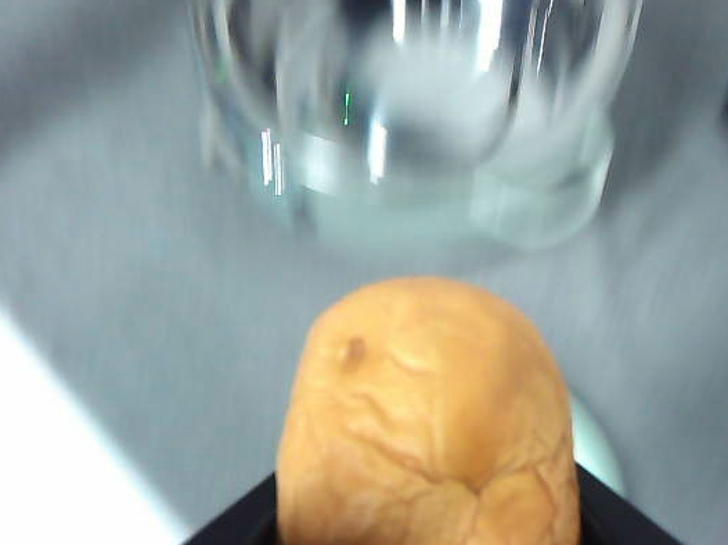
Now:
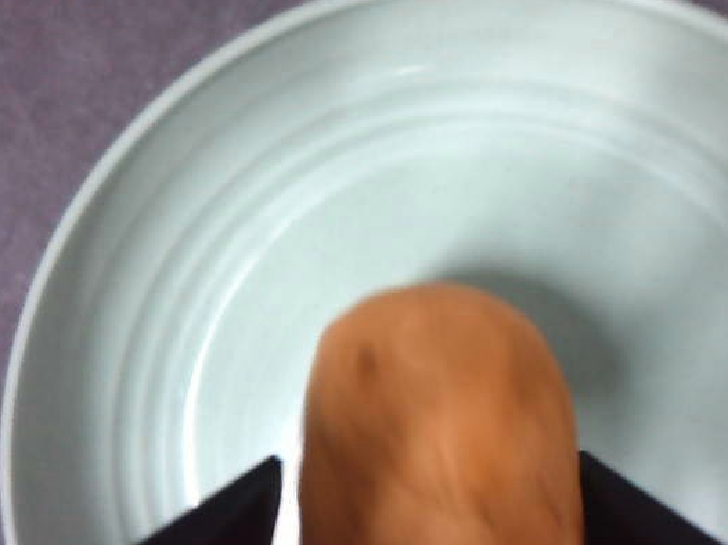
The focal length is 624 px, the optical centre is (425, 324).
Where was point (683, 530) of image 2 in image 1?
on the gripper
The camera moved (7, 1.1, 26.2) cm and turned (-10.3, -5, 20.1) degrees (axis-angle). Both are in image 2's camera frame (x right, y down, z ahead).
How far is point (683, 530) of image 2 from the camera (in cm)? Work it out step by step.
Match in image 1: it moves with the camera, so can't triangulate
Estimated depth ≈ 9.0 cm
